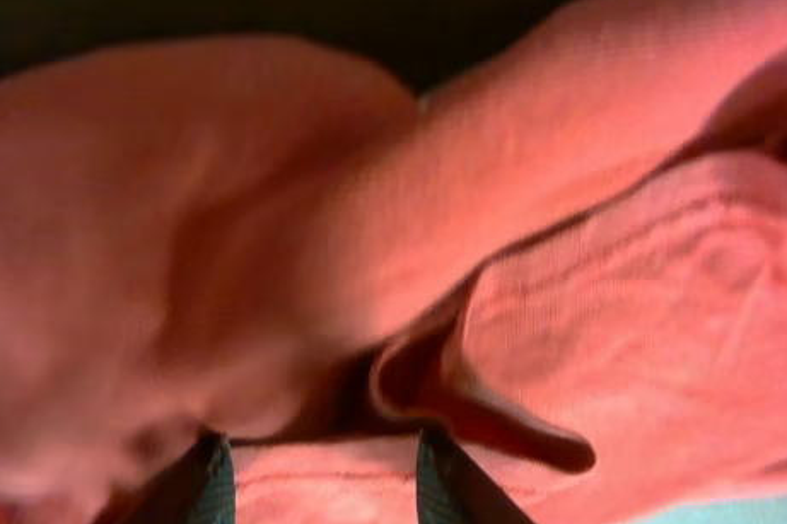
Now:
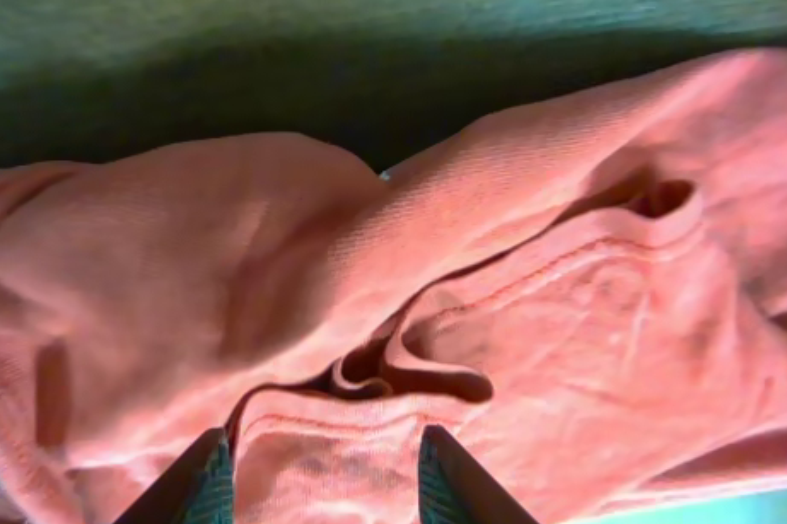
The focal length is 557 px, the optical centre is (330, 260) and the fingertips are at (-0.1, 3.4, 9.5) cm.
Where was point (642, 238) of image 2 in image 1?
[778, 196]
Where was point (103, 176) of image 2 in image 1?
[3, 98]
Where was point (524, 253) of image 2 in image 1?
[611, 216]
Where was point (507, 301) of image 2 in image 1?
[582, 279]
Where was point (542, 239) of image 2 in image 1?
[637, 196]
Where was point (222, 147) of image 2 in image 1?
[178, 55]
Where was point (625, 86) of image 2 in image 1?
out of view
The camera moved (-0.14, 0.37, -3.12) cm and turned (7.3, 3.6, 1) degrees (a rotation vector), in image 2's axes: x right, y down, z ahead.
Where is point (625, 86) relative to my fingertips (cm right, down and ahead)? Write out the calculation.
Same point in image 1: out of view, so can't triangulate
Depth ~ 11.8 cm
Right of the camera = (x - centre x) * depth / focal length = (625 - 330) * 11.8 / 557 = 6.2 cm
Down from the camera = (y - centre y) * depth / focal length = (86 - 260) * 11.8 / 557 = -3.7 cm
From the fingertips = (right, down, depth) - fingertips = (6.2, -3.7, 11.8) - (-0.1, 3.4, 9.5) = (6.3, -7.1, 2.3) cm
If I closed now, would that point be between the fingertips? no
